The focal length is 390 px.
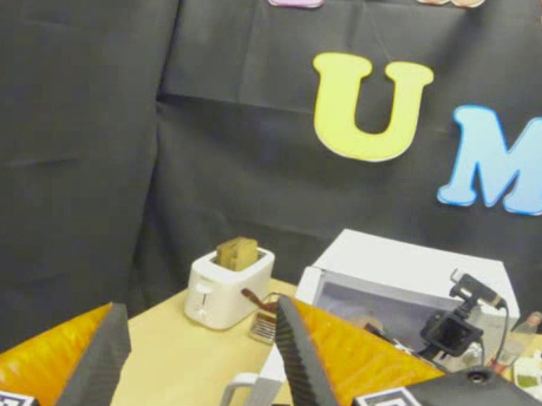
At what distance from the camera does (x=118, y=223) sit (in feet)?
3.62

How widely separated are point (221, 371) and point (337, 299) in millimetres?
295

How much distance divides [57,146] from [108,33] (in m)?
0.40

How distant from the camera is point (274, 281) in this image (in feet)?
3.75

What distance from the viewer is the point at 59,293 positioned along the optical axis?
3.134 feet

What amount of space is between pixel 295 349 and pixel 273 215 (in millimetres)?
1032

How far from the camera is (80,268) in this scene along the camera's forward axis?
1.01 m

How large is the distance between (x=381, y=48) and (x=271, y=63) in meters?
0.35

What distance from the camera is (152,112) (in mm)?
1130

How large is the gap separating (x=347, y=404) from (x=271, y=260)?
853mm

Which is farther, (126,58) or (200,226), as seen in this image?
(200,226)

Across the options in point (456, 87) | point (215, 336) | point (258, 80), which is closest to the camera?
point (215, 336)

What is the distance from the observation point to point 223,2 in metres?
1.09

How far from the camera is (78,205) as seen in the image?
956mm

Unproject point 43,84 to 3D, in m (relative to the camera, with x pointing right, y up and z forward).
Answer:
(-0.558, 0.319, 0.760)

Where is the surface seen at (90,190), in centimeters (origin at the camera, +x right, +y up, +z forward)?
(-50.8, 2.7, 98.3)

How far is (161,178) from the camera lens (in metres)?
1.21

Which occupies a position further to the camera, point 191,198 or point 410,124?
point 191,198

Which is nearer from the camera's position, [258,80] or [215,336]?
[215,336]

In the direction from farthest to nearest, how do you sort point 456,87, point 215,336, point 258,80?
point 258,80 → point 456,87 → point 215,336

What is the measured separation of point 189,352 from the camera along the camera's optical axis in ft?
2.43

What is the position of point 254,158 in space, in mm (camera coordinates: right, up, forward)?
(-49, 152, 1136)

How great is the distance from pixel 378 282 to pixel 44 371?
662 millimetres
